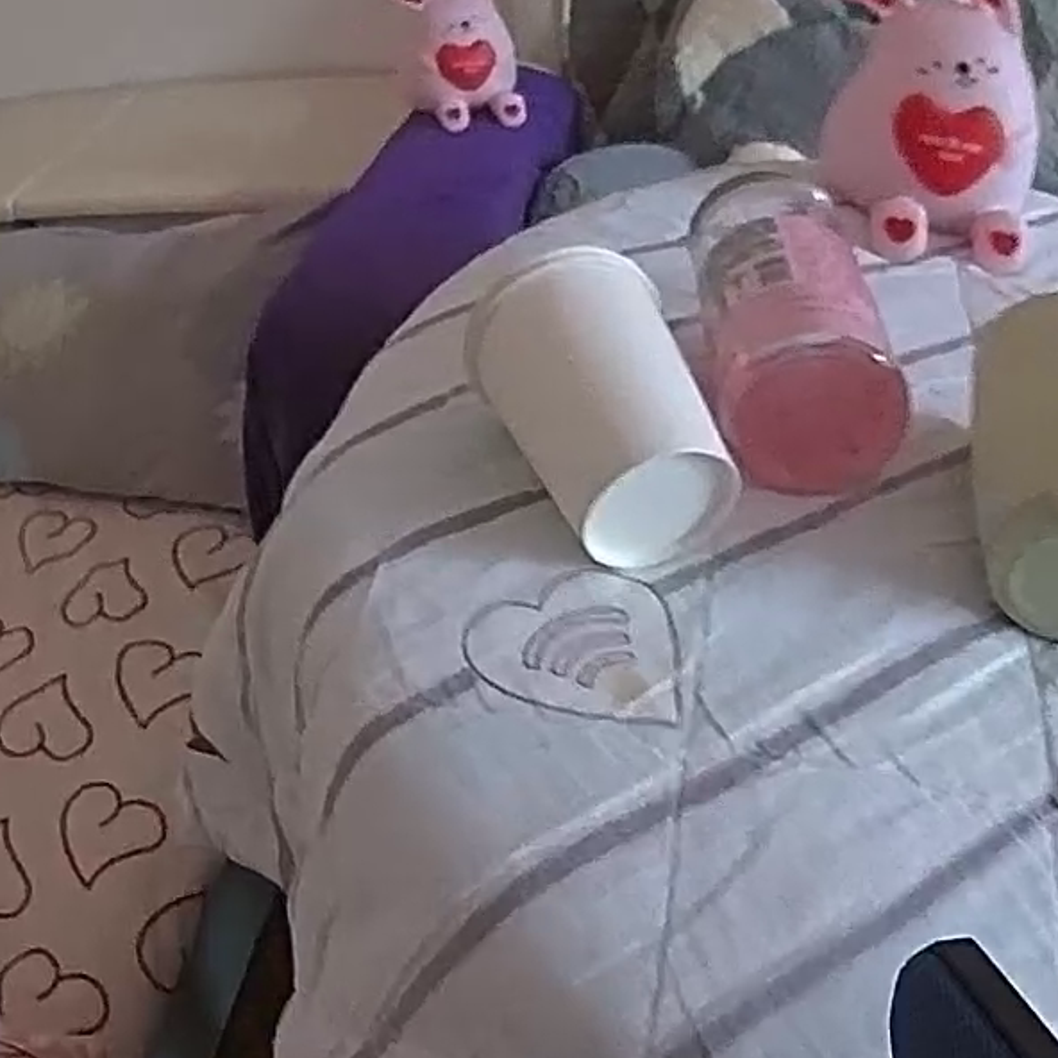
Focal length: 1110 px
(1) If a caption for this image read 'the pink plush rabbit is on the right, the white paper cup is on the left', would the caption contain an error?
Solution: no
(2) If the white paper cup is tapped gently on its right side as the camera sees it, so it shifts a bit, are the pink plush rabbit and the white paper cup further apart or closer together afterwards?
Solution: further apart
